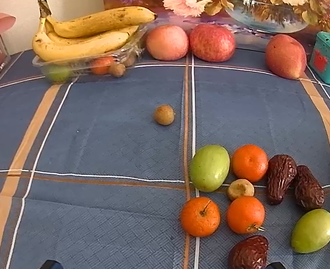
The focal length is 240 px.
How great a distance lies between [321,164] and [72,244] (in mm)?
303

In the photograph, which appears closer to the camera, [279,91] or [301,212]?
[301,212]

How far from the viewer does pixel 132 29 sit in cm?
38.3

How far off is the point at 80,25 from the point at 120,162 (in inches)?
10.07

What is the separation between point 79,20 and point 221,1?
0.249m

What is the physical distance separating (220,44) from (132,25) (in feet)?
0.470

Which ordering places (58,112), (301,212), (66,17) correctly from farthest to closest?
(66,17) → (58,112) → (301,212)

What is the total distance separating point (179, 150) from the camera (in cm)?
27.4

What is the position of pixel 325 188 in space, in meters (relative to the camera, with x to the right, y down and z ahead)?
(0.189, 0.052, 0.228)

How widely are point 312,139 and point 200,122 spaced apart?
155mm

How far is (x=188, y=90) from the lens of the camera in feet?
1.117

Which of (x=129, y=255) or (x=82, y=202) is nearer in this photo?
(x=129, y=255)

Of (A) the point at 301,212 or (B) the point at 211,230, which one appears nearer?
(B) the point at 211,230

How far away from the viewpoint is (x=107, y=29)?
367 mm

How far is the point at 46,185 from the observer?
0.250 m

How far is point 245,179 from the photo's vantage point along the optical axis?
0.741ft

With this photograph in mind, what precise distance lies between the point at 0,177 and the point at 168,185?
0.227 metres

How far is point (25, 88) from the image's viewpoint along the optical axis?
15.72 inches

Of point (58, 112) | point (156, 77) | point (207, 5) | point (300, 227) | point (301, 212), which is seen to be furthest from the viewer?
point (207, 5)

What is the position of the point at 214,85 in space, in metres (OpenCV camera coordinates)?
(0.072, -0.075, 0.347)

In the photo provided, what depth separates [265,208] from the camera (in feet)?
0.725

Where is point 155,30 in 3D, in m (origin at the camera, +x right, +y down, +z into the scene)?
(-0.015, -0.179, 0.379)

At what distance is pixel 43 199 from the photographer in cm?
23.8
